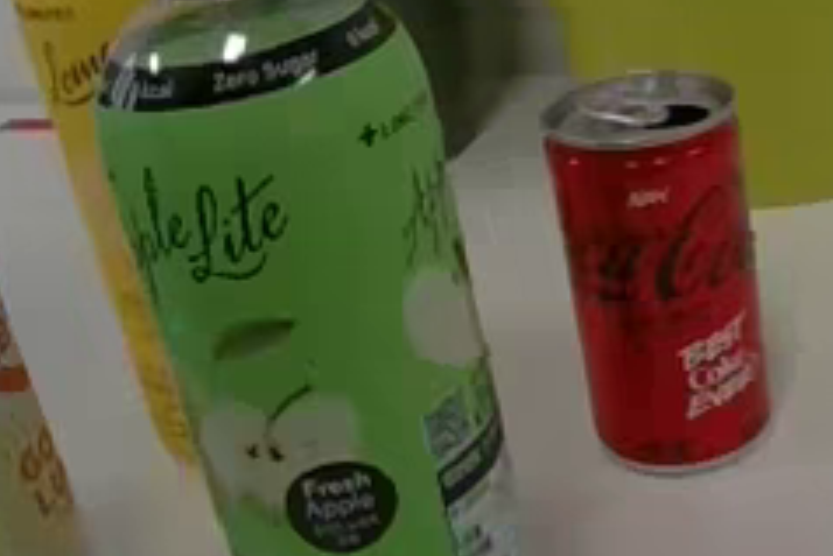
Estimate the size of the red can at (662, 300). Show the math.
Physical size ≈ 11.0 cm
Edges: (634, 74), (684, 466)
Size in pixels = √((684 − 634)² + (466 − 74)²) = 395 px
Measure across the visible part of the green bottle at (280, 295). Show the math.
Physical size ≈ 5.8 cm
Edges: (162, 325), (465, 250)
Size in pixels = √((465 − 162)² + (325 − 250)²) = 312 px
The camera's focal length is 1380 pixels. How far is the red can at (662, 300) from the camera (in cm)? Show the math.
Depth = focal length × physical size / size in pixels = 1380 × 11.0 / 395 = 38.4 cm
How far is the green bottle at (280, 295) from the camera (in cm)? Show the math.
Depth = focal length × physical size / size in pixels = 1380 × 5.8 / 312 = 25.7 cm
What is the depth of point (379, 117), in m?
0.243
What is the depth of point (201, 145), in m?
0.234
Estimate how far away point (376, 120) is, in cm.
24.3
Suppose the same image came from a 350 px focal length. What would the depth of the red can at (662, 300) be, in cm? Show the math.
Depth = focal length × physical size / size in pixels = 350 × 11.0 / 395 = 9.7 cm
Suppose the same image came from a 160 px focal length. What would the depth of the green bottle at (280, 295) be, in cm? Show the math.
Depth = focal length × physical size / size in pixels = 160 × 5.8 / 312 = 3.0 cm
